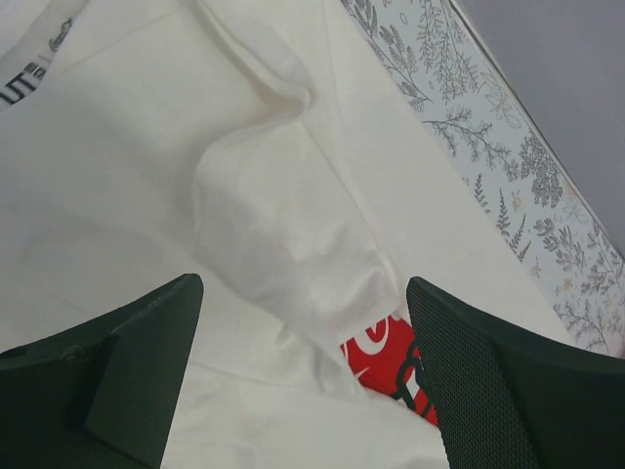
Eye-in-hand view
The surface at (194, 324) has a depth from the camera of 14.4 cm.
Measured from the camera, the surface at (355, 164) is 24.7 cm away.
Measured point to point, the red logo @ (381, 354) and the surface at (194, 324) are 17.6 cm apart.
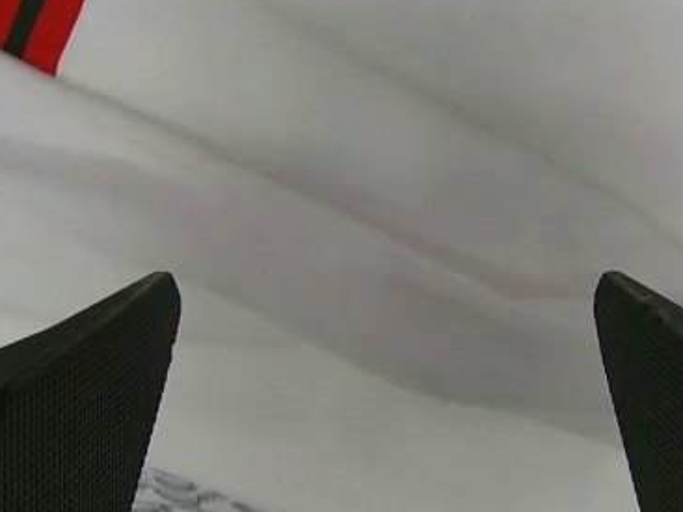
The cloth @ (428, 166) has a depth from the camera of 20.2 cm.
Measured from the camera, the surface at (17, 125) is 21.9 cm away.
Measured point to point, the surface at (255, 138) and the cloth @ (428, 166) are 5.0 cm apart.
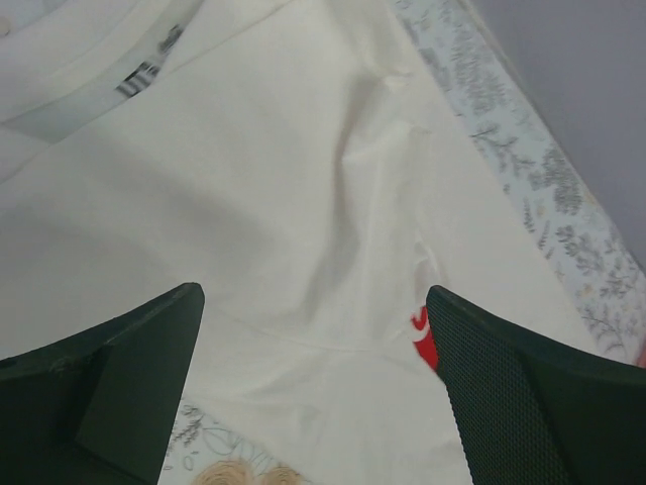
The cloth @ (283, 202) has a depth from the camera of 23.9 cm.
Measured from the camera, the surface at (327, 251) is 25.8 cm away.
Measured point to point, the surface at (478, 18) and the cloth @ (283, 202) are 21.3 cm apart.
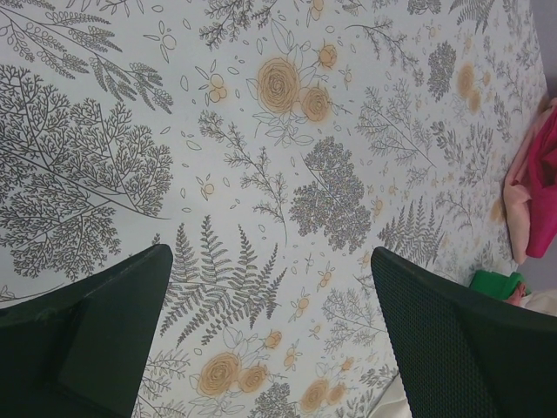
The bare tablecloth @ (270, 252) has a depth from the camera of 28.7 cm.
Measured from the camera, the surface at (51, 373) is 7.1 cm away.
Measured point to point, the surface at (51, 373) and the bare tablecloth @ (270, 252) are 22.0 cm apart.
